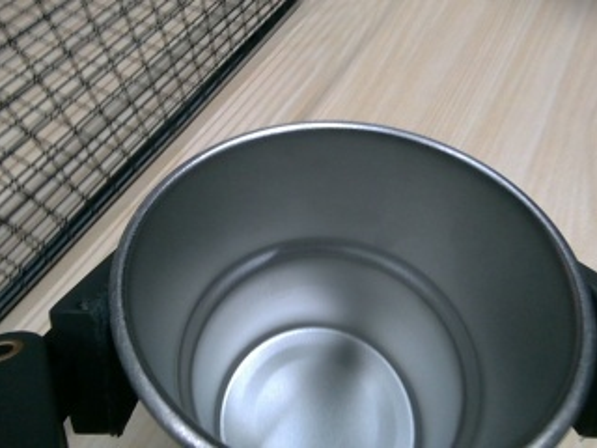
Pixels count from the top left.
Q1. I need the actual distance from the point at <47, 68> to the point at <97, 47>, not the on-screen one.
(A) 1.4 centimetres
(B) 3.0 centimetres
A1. B

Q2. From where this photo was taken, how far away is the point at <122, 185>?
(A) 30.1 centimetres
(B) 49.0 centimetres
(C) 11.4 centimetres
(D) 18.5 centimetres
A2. D

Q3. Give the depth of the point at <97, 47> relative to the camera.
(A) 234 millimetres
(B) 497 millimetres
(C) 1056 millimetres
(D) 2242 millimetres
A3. A

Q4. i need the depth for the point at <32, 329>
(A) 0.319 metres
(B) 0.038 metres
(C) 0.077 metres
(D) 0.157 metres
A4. D

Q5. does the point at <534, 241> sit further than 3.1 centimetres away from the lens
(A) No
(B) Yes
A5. B

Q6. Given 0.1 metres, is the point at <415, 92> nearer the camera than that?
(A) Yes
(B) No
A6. B

